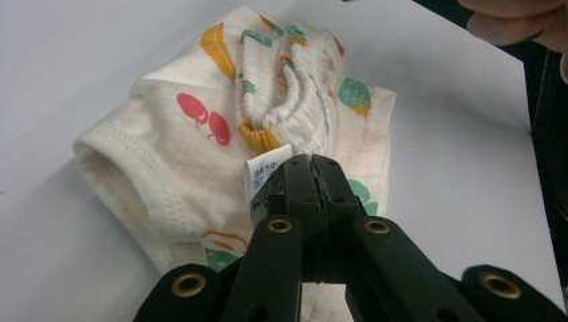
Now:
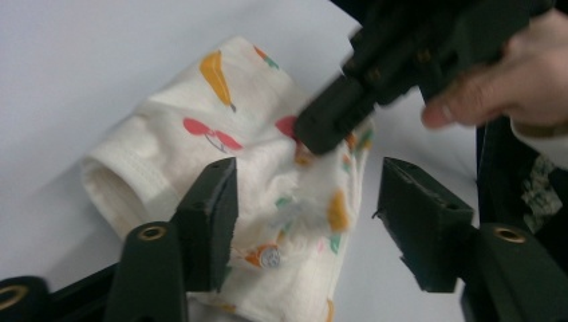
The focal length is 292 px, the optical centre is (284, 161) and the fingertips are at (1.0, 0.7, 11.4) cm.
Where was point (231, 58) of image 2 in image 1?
[234, 29]
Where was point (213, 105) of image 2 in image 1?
[215, 79]
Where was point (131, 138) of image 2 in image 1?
[122, 118]
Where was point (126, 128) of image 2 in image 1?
[118, 108]
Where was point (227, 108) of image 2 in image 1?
[231, 81]
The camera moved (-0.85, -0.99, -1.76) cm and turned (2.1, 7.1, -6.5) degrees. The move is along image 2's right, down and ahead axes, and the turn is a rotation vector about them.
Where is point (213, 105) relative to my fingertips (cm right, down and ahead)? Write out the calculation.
Same point in image 1: (215, 79)
Lens distortion: small
Corrected for the turn = (215, 79) rotated by (-2.1, -7.1, 6.5) degrees = (186, 78)
Disparity in x = 186 - 213 = -27 px
Pixels from centre = 186 - 284 = -98 px
Depth = (focal length * move right - pixels from centre * move ahead) / disparity = (292 * (-0.85) - (-98) * (-1.76)) / (-27) = (-248.2 - 172.48) / (-27) = -420.68 / (-27) = 15.6 cm
Right of the camera = (x - centre x) * depth / focal length = (213 - 284) * 15.6 / 292 = -3.8 cm
Down from the camera = (y - centre y) * depth / focal length = (105 - 161) * 15.6 / 292 = -3.0 cm
From the fingertips = (right, down, depth) - fingertips = (-3.8, -3.0, 15.6) - (1.0, 0.7, 11.4) = (-4.8, -3.7, 4.2) cm
Between the fingers? no
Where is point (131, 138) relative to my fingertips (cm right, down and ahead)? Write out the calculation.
Same point in image 1: (122, 118)
Lens distortion: small
Corrected for the turn = (122, 118) rotated by (-2.1, -7.1, 6.5) degrees = (78, 104)
Disparity in x = 78 - 131 = -53 px
Pixels from centre = 78 - 284 = -206 px
Depth = (focal length * move right - pixels from centre * move ahead) / disparity = (292 * (-0.85) - (-206) * (-1.76)) / (-53) = (-248.2 - 362.56) / (-53) = -610.76 / (-53) = 11.5 cm
Right of the camera = (x - centre x) * depth / focal length = (131 - 284) * 11.5 / 292 = -6.0 cm
Down from the camera = (y - centre y) * depth / focal length = (138 - 161) * 11.5 / 292 = -0.9 cm
From the fingertips = (right, down, depth) - fingertips = (-6.0, -0.9, 11.5) - (1.0, 0.7, 11.4) = (-7.0, -1.6, 0.1) cm
Between the fingers? no
